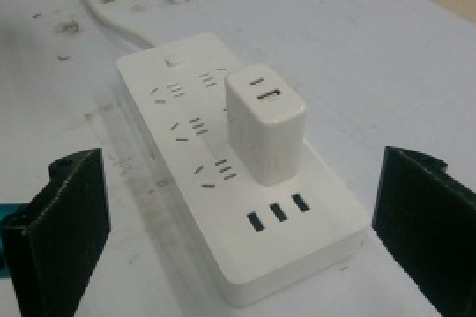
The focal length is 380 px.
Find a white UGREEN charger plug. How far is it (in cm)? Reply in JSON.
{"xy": [267, 110], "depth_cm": 18.5}
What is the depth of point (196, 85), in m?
0.278
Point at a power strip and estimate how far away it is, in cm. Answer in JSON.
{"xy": [275, 231], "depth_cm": 20.1}
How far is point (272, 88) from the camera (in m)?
0.194
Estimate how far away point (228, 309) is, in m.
0.207
